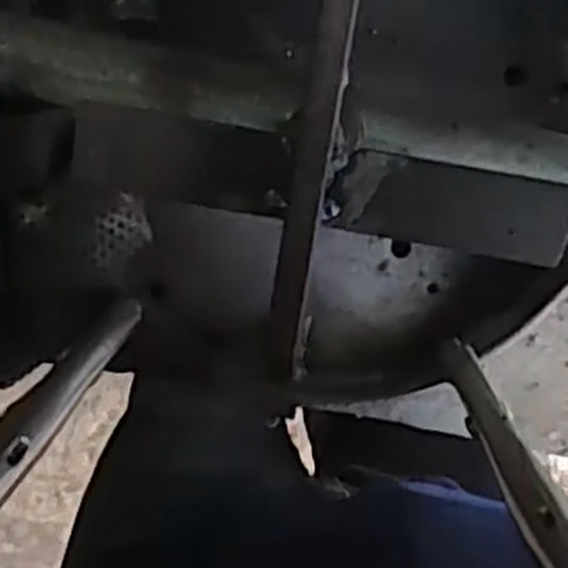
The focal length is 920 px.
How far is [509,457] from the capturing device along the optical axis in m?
0.28

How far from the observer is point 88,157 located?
0.866 ft

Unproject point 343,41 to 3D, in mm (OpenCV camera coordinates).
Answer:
(15, -63, 233)

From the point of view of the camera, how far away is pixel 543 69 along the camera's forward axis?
1.126 ft

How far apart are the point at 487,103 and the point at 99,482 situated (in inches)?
18.26

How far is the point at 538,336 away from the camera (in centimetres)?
36.4

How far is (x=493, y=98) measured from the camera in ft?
1.13

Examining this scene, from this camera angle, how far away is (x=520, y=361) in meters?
0.37

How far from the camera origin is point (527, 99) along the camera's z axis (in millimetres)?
345

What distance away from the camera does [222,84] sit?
0.999 ft

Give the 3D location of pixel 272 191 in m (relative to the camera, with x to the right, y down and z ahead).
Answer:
(-0.003, -0.027, 0.264)

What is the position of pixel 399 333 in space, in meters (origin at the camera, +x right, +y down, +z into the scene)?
(0.045, 0.018, 0.365)

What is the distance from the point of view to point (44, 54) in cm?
30.0
